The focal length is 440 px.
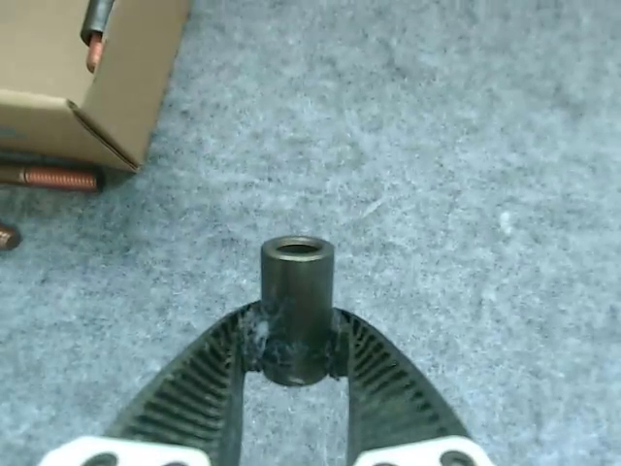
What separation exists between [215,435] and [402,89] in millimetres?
159

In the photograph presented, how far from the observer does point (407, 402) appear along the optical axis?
3.55 inches

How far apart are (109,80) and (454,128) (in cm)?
13.5

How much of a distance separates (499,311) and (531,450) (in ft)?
0.163

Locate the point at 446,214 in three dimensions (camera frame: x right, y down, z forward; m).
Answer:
(0.051, -0.008, 0.178)

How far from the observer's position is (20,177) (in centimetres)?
18.2

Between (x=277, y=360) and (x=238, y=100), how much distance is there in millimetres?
127

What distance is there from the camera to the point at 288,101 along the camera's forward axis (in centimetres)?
19.2

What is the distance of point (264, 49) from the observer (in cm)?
19.9

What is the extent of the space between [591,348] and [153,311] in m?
0.168

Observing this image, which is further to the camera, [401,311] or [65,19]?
[65,19]

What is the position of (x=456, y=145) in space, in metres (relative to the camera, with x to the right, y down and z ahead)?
(0.057, -0.037, 0.185)

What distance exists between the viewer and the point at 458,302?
0.170m

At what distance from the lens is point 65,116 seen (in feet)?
0.458

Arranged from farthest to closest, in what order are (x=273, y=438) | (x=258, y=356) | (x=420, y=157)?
1. (x=420, y=157)
2. (x=273, y=438)
3. (x=258, y=356)

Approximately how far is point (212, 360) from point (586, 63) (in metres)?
0.200

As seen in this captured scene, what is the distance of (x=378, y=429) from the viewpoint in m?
0.084

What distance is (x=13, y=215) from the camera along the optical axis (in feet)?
0.600

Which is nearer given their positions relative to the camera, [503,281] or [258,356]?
[258,356]

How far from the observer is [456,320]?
168mm

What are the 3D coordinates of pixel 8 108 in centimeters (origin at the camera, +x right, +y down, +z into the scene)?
(-10.2, -4.1, 14.2)

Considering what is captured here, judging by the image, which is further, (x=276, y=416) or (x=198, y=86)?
(x=198, y=86)

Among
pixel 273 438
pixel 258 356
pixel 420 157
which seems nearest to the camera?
pixel 258 356
